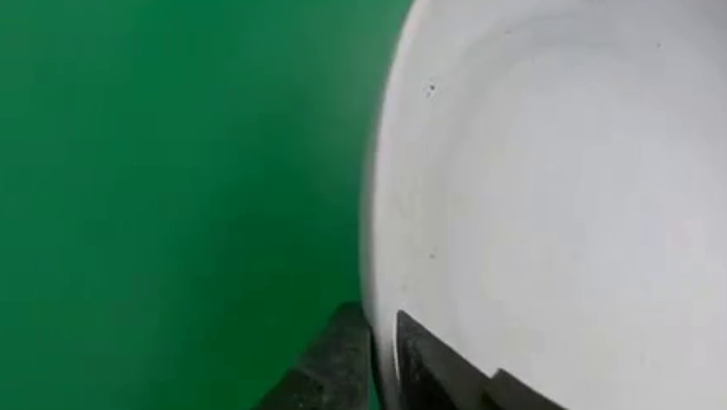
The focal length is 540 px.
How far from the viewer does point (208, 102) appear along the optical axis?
22.3 centimetres

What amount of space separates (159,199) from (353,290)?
82mm

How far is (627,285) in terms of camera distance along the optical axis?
162 millimetres

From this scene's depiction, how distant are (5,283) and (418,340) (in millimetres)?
141

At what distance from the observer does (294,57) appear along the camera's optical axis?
10.06 inches

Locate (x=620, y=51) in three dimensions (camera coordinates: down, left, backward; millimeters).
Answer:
(-48, -80, -177)

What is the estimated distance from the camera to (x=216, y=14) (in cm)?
24.6

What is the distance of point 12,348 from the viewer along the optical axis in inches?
6.03

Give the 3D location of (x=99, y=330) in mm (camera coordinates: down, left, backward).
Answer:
(40, 85, -167)

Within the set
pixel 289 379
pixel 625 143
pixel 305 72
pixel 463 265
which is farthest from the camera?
pixel 305 72

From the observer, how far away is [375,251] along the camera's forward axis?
0.104 meters

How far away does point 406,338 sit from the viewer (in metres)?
0.088

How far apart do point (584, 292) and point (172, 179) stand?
145 millimetres

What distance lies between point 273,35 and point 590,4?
0.457 feet

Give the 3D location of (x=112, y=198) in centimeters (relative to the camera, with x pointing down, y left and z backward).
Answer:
(-0.2, 9.0, -18.7)

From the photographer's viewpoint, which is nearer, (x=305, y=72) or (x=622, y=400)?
(x=622, y=400)

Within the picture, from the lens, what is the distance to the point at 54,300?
16.4 cm

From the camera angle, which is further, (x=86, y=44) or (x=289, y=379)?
(x=86, y=44)

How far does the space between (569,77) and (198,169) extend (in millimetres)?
134

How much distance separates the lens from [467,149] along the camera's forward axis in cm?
14.8

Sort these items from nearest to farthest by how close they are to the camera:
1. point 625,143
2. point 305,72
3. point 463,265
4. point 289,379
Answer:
1. point 289,379
2. point 463,265
3. point 625,143
4. point 305,72

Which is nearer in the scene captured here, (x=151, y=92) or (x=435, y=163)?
(x=435, y=163)

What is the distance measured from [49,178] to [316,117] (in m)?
0.114
